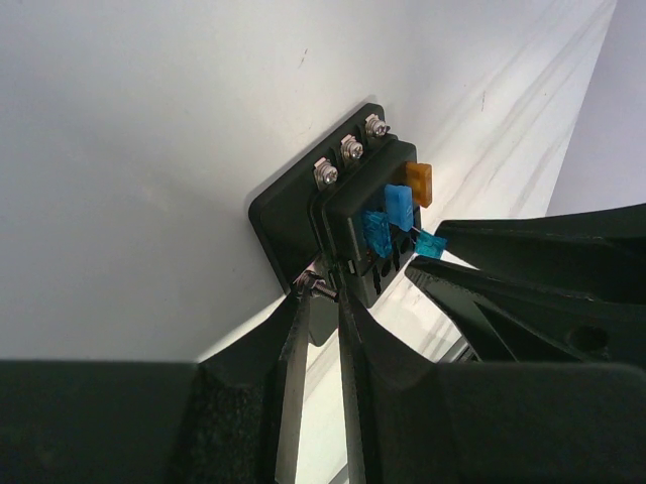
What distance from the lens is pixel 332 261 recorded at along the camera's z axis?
0.16 meters

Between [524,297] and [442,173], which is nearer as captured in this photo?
[524,297]

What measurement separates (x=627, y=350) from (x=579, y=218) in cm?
5.7

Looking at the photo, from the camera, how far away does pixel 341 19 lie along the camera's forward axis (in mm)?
129

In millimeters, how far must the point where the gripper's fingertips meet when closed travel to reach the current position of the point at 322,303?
23

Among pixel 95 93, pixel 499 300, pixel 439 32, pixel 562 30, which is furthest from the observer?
pixel 562 30

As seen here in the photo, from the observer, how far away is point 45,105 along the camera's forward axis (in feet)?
0.25

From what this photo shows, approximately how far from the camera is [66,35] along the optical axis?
7.4cm

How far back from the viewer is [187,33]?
0.09 m

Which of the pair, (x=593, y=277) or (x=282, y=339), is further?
(x=593, y=277)

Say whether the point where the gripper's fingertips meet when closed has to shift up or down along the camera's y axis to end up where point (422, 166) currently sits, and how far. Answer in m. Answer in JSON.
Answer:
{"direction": "up", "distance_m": 0.048}

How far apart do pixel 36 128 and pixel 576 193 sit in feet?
2.15

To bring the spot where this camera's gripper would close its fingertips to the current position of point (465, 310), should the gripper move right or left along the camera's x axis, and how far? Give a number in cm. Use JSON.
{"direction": "right", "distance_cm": 6.3}

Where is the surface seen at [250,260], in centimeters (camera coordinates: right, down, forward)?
(-2.5, 0.6, 13.6)

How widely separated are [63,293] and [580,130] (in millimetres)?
632

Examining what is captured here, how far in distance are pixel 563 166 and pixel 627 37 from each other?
0.549 feet

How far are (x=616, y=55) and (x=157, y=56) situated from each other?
1.952ft

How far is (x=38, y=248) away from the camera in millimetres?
83

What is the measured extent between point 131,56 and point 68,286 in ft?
0.18

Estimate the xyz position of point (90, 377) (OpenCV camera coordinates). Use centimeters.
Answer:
(-2.0, 1.1, 3.3)

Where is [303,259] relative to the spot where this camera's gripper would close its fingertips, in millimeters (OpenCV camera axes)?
(-1, -12, 1)

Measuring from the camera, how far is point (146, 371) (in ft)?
0.11

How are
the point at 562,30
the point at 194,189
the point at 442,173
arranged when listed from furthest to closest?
the point at 562,30 → the point at 442,173 → the point at 194,189

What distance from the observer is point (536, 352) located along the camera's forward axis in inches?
5.30

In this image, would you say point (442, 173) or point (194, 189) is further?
point (442, 173)

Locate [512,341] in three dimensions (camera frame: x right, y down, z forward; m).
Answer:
(0.069, 0.035, 0.142)

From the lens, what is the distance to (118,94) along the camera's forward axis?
0.09 metres
